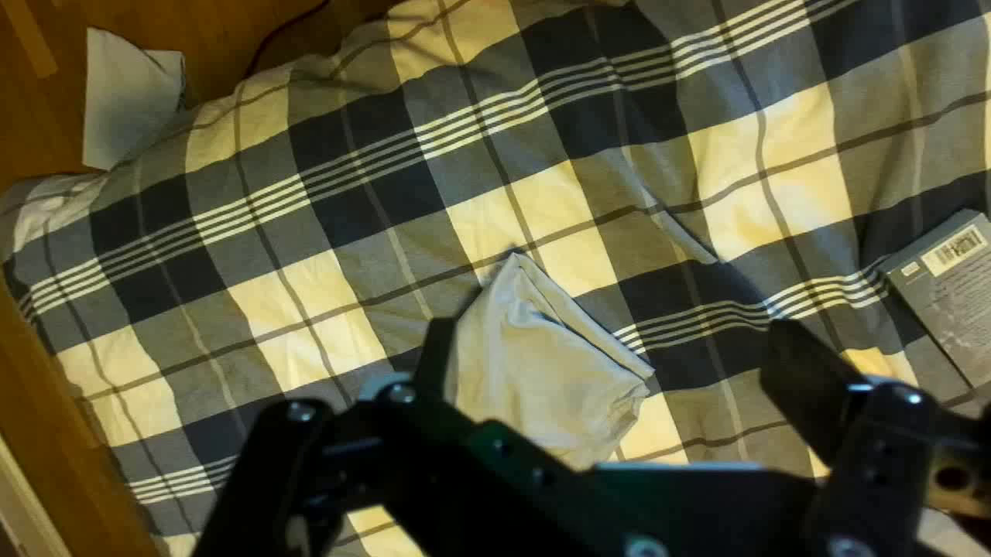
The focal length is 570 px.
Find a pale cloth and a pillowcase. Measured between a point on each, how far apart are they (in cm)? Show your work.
Pale cloth: at (128, 96), depth ≈ 129.7 cm
Pillowcase: at (557, 379), depth ≈ 69.8 cm
Difference across the image ≈ 106.3 cm
Depth difference = 129.7 - 69.8 = 59.9 cm
Distance = √(difference across the image² + depth difference²) = √(106.3² + 59.9²) = 122.0 cm
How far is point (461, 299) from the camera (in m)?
0.705
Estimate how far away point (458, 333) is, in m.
0.683
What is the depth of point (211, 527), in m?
0.081
